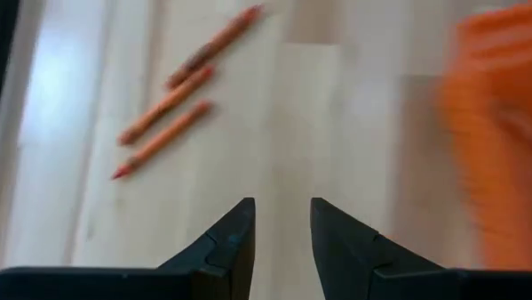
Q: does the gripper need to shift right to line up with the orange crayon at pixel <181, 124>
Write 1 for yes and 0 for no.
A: 0
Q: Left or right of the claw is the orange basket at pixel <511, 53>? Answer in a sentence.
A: For alignment with the orange basket at pixel <511, 53>, the direction of travel is right.
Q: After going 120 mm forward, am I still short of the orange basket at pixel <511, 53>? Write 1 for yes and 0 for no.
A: 0
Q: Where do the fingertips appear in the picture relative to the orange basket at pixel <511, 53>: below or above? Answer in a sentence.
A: In the picture, the fingertips are below the orange basket at pixel <511, 53>.
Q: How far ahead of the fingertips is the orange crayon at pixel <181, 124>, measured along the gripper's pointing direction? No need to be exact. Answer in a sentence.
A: The forward distance from the fingertips along the approach axis to the orange crayon at pixel <181, 124> is 11 cm.
